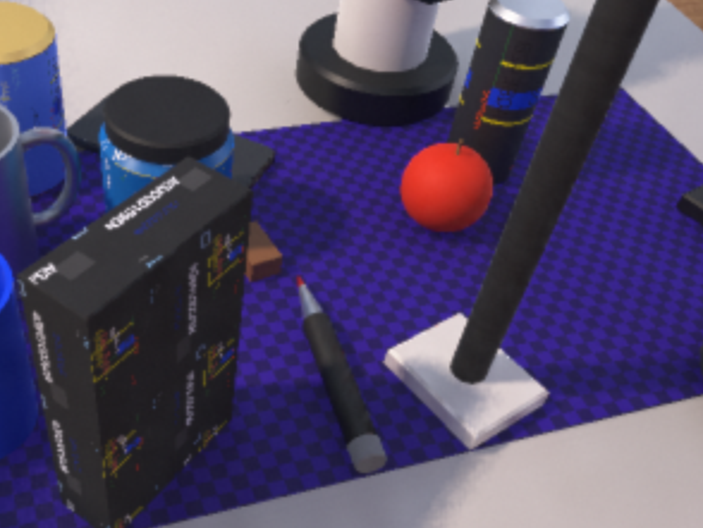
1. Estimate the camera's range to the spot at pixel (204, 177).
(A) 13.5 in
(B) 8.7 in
A
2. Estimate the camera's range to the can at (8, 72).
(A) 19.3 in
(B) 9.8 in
A
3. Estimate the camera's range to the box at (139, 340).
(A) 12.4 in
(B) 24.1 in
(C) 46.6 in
A
